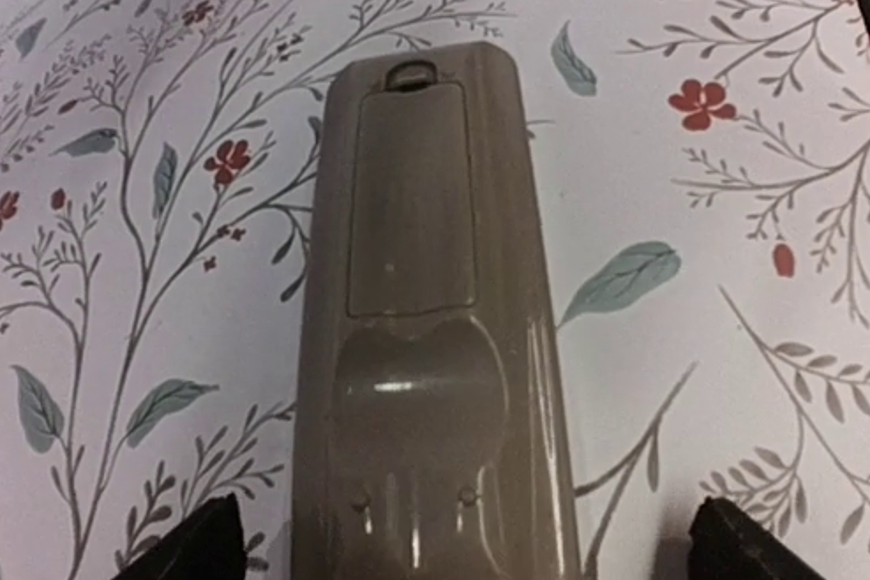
In the picture from the camera on the wrist, what's the up/down difference between the flowery cloth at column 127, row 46 and the gripper's direction line in cm? Round it. Number only. Count down as positive. -> -6
Checking: how far is the flowery cloth from my camera right now in cm? Round it. Number only. -> 21
Left/right offset of the flowery cloth with respect to the end effector in cm? Round it. Number only. Positive means left. -> 14
